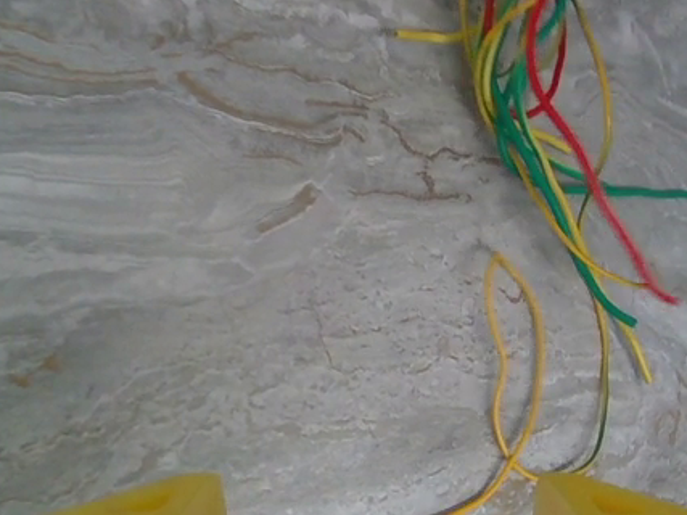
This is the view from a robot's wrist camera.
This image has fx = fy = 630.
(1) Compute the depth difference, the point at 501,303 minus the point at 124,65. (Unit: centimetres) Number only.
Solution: 4.2
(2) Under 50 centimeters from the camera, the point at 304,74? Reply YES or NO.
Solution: YES
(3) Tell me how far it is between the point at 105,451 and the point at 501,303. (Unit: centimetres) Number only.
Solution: 13.5
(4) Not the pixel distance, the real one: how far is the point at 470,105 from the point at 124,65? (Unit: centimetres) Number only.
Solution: 12.0
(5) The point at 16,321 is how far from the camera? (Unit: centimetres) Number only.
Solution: 15.5
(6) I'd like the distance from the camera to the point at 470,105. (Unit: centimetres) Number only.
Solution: 23.1
